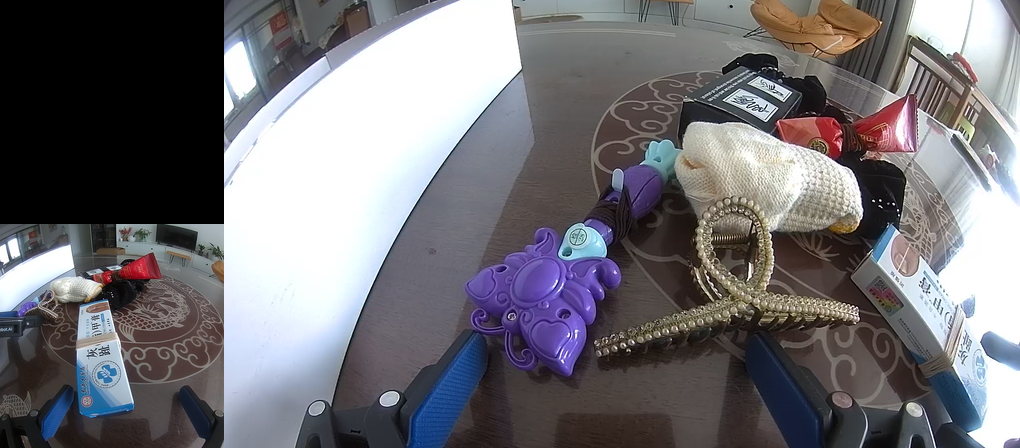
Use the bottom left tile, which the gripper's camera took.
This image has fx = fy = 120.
Depth of the blue-and-white ointment box @ x=101, y=357 from the viewer?
4.2 inches
distance camera the surface at x=41, y=352
6.0 inches
From this vantage point, how far off is the surface at x=193, y=438?
2.6 inches
the surface at x=31, y=283 or the surface at x=152, y=356 nearer to camera
The surface at x=152, y=356
ok so the surface at x=184, y=389 and the surface at x=80, y=306, which one is further away from the camera in this shot
The surface at x=80, y=306
How far away does the surface at x=143, y=375 sit from the point where this was shot?
4.7 inches
What's the distance between the surface at x=143, y=375 and the blue-and-white ointment box @ x=101, y=357?
1.9 inches
